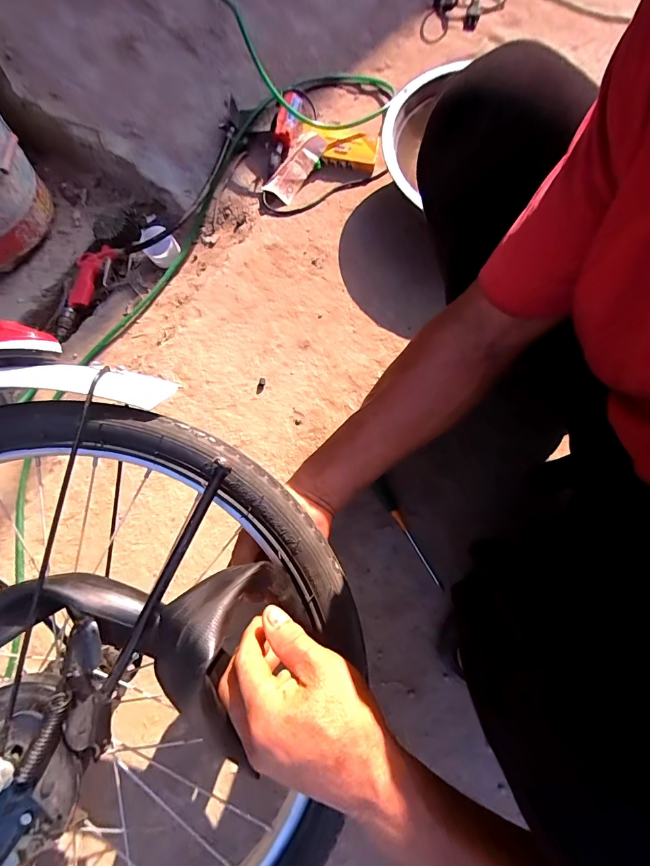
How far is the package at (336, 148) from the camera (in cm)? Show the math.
Opposite edges: (303, 133), (378, 152)
True size: about 15.2 cm
Size in pixels = sqrt((378 - 303)^2 + (152 - 133)^2) = 77 px
Focal length: about 380 px
Depth = focal length * true size / size in pixels = 380 * 15.2 / 77 = 75.0 cm
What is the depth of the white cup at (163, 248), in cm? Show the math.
Opposite edges: (143, 228), (174, 260)
True size: about 8.2 cm
Size in pixels = sqrt((174 - 143)^2 + (260 - 228)^2) = 45 px
Depth = focal length * true size / size in pixels = 380 * 8.2 / 45 = 69.2 cm
